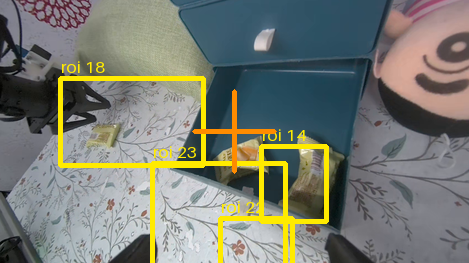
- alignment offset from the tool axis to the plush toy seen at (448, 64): 16 cm to the right; 7 cm up
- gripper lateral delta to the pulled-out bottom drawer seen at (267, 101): 4 cm to the right
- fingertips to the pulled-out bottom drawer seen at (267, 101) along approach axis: 22 cm
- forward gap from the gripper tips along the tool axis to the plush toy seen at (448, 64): 9 cm
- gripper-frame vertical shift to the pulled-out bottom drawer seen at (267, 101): 1 cm up
